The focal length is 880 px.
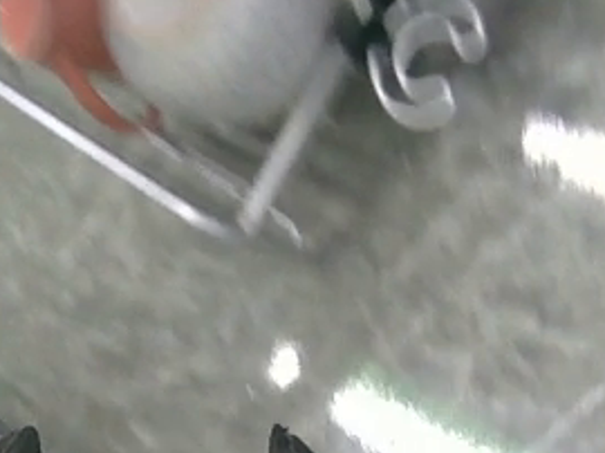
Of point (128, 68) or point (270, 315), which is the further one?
point (270, 315)

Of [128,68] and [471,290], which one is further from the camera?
[471,290]

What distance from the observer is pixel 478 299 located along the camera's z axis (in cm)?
41.7

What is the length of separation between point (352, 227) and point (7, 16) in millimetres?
198

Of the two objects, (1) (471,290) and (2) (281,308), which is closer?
(1) (471,290)

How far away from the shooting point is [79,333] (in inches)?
21.63

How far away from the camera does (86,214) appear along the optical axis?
561 millimetres

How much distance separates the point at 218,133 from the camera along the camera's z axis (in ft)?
1.683

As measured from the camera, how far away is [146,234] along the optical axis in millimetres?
531

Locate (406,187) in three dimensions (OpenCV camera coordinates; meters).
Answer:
(0.049, -0.018, 0.445)

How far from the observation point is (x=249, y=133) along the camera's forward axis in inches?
19.68

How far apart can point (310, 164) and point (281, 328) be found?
0.286 feet

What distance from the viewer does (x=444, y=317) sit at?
42.4 cm

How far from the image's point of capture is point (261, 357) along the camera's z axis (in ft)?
1.554

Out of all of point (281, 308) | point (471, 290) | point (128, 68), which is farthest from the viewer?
point (281, 308)

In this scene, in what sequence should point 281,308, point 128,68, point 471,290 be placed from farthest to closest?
point 281,308 > point 471,290 > point 128,68

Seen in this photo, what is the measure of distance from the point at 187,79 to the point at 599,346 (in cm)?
20.5

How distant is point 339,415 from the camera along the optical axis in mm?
443

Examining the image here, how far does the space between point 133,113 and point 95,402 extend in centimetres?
18.2

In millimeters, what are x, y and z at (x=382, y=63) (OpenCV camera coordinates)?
(31, -65, 381)

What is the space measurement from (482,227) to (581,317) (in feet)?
0.198

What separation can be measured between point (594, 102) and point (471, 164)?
0.188 ft

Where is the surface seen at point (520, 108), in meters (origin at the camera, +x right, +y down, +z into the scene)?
(0.096, -0.051, 0.421)
